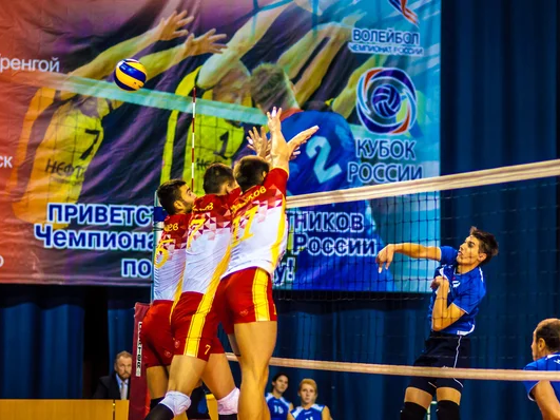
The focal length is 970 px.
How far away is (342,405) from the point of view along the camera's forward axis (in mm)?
13513

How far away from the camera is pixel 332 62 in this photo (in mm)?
13163

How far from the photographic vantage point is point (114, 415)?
11340 millimetres

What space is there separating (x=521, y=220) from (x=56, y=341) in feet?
22.0

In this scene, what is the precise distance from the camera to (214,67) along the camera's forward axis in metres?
12.7

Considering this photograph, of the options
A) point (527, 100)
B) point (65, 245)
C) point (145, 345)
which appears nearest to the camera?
point (145, 345)

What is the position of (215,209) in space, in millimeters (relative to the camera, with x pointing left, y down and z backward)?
(482, -4, -7312)

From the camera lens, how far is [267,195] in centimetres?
663

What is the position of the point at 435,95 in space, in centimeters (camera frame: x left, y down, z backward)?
(-213, -157, -1334)

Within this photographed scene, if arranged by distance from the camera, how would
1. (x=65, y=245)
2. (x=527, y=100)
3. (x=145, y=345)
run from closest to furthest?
(x=145, y=345), (x=65, y=245), (x=527, y=100)

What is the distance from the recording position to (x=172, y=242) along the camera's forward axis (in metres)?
7.97

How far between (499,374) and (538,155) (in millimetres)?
7814

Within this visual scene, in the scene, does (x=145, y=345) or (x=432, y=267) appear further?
(x=432, y=267)

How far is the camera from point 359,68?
1325 cm

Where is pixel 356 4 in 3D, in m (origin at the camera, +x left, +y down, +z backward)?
(-1.05, -2.80, -13.32)

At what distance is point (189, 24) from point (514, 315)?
6.02 m

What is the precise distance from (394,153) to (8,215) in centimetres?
511

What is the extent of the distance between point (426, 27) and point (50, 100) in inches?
203

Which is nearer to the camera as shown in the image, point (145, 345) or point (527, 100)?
point (145, 345)

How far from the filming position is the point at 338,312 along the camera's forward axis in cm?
1351

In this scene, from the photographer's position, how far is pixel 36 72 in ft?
39.7

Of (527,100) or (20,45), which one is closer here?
(20,45)

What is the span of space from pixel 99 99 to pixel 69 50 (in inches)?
28.1
